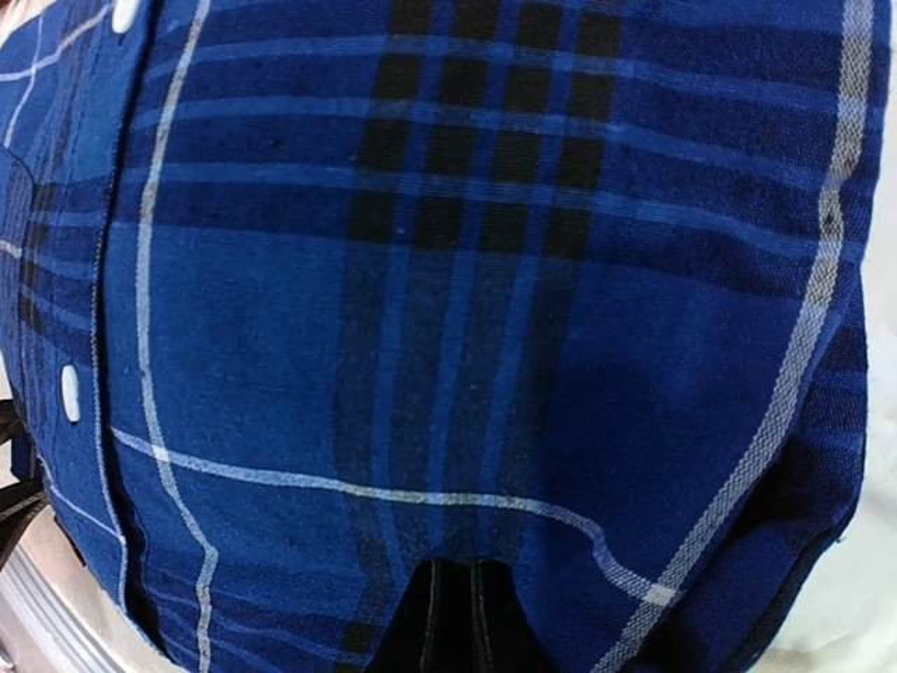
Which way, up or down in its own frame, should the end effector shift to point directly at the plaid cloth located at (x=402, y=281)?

Up.

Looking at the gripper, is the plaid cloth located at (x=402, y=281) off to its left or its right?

Left.

